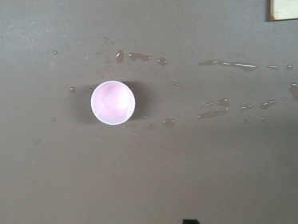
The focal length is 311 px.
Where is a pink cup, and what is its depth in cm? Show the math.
Pixel: (113, 102)
Edge pixels: (90, 103), (135, 103)
Apparent size = 135 − 90 = 45 px
True size ≈ 7.9 cm
Depth = focal length × true size ÷ apparent size = 311 × 7.9 ÷ 45 = 54.6 cm
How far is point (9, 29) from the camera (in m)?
0.60
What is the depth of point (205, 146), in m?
0.63
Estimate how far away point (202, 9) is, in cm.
57.4
